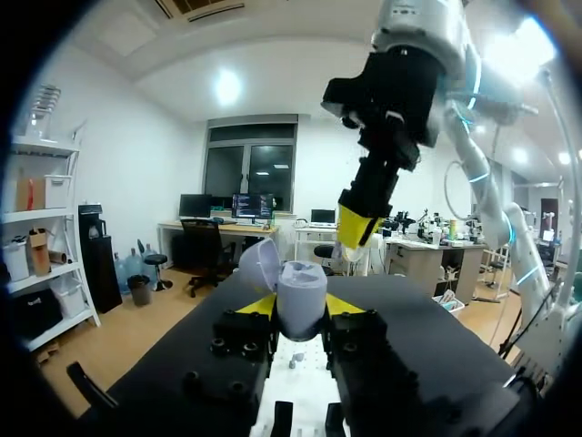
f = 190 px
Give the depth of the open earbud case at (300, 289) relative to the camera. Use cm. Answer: 8.7
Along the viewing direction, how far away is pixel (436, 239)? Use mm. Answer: 1454
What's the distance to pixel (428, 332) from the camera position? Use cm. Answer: 30.3
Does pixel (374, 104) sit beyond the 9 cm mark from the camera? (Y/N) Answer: Y.
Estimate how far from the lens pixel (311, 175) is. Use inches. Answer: 111.5
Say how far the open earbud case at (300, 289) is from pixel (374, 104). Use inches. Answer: 5.6
